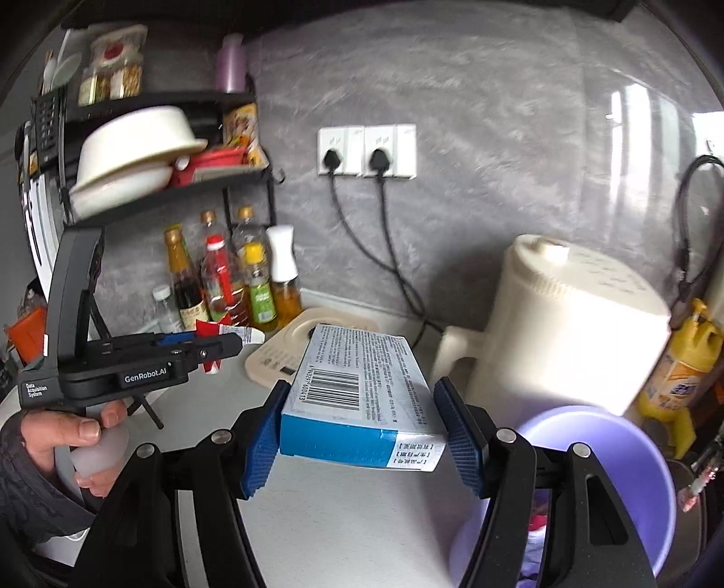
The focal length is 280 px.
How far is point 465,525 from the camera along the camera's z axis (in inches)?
8.60

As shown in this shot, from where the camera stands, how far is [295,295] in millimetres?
560

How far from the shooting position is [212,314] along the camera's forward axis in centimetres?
49.6

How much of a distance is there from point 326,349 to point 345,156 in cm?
39.2

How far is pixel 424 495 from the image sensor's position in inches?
10.73

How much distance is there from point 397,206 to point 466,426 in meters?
0.41

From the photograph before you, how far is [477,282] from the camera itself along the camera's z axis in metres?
0.43

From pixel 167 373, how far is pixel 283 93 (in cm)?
53.7

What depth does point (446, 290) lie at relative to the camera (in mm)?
466

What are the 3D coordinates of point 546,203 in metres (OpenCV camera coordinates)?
(0.272, -0.156, 0.321)

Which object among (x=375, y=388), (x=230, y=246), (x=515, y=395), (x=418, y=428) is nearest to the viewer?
(x=418, y=428)

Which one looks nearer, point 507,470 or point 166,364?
point 507,470

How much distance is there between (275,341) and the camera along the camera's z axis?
0.49m

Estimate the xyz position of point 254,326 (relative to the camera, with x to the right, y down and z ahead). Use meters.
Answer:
(-0.225, 0.036, 0.555)

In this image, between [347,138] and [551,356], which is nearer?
[551,356]

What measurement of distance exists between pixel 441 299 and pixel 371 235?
0.551 feet

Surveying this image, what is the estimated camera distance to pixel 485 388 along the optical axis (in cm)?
27.8

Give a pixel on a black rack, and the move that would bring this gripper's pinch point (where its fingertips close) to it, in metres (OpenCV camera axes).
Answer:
(172, 190), offset (-0.277, -0.210, 0.181)
